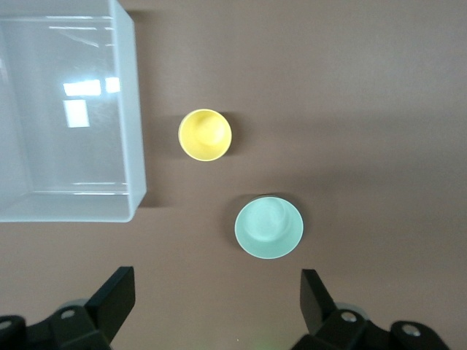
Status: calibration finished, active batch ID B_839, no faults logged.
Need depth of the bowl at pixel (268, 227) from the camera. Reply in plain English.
The bowl at pixel (268, 227) lies at roughly 54.4 cm from the camera.

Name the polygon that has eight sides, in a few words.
An octagon

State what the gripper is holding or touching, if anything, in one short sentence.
The gripper isn't holding or touching anything.

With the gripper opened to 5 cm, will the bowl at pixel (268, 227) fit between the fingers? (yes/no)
No

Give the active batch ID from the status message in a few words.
B_839

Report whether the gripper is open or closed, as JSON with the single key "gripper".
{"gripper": "open"}

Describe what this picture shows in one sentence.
Two round, open-topped containers, one yellow and one light teal, sit on a beige-brown surface beside a clear plastic bin, with black gripper fingers at the bottom edge.

